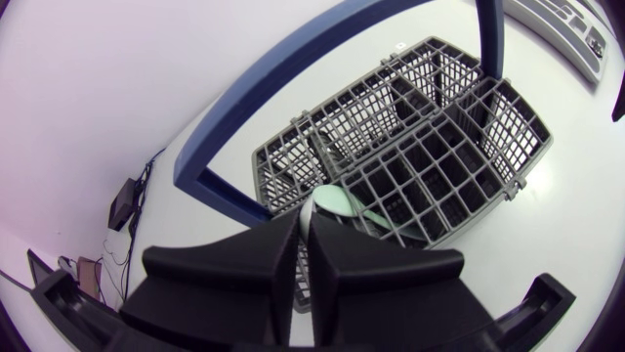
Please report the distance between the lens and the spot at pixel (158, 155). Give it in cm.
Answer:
66.9cm or so.
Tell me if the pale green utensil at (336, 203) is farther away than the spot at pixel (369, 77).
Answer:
no
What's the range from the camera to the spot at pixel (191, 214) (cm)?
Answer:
41.5cm from the camera.
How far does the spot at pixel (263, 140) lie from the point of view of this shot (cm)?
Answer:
40.0cm or so.
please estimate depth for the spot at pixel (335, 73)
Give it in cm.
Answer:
The spot at pixel (335, 73) sits about 38.6cm away.
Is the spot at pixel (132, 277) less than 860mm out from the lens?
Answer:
yes
